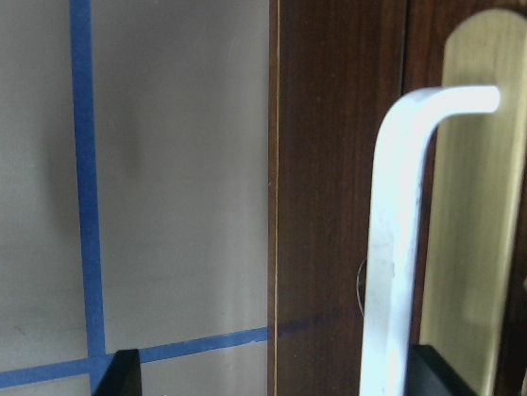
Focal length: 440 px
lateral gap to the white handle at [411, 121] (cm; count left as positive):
-3.4
